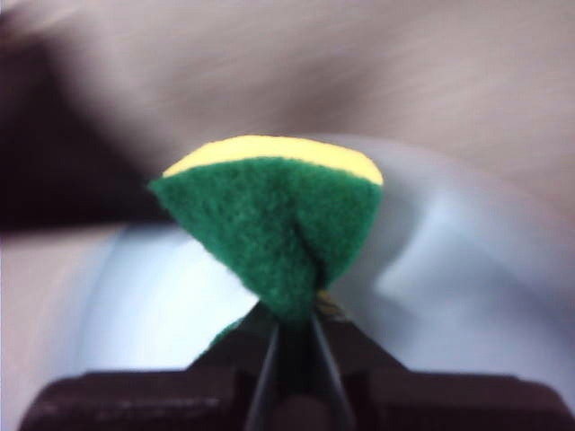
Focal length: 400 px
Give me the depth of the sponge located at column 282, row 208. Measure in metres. 0.103m.
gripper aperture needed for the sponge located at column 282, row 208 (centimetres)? 5.0cm.
